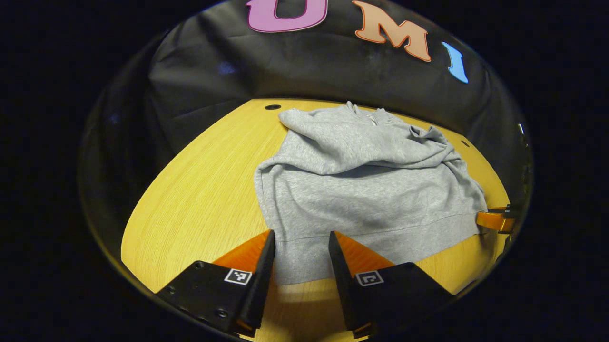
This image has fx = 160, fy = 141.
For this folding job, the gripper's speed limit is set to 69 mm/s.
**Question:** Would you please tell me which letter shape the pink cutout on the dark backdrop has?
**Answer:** A letter U

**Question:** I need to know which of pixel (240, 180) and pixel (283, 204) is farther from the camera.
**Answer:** pixel (240, 180)

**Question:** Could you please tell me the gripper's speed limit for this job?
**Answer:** The gripper's speed limit is 69 mm/s.

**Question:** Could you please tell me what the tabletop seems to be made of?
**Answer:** Wood or wood-look laminate

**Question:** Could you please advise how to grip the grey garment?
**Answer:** Pinch a fold or edge gently

